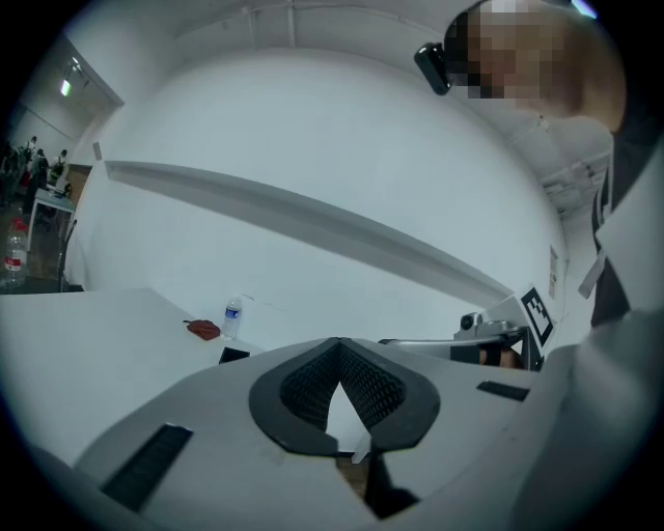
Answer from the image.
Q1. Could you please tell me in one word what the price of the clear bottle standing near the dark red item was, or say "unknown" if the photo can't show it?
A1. Unknown

Q2. How long would a straight line from the point near (233, 355) to point (384, 190) be? Reply in plain English.
A2. Roughly 75.2 cm.

Q3. Is point (326, 283) more remote from the camera than point (384, 190)?
A3. yes

Q4. From this vantage point, how far off is the point near (233, 355)? Reply in plain English.
A4. It's roughly 39.8 cm from the lens.

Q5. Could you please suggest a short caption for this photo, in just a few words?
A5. Gripper's view of a white room

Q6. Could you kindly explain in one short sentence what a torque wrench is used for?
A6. A torque wrench is used to tighten a bolt or nut to a specific torque.

Q7. How far does point (324, 255) lie from the point of view of this shot? Reply in plain English.
A7. Somewhere near 67.0 cm.

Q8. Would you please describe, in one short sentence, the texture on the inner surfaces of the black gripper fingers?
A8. The inner surfaces have a repeating, mesh-like texture.

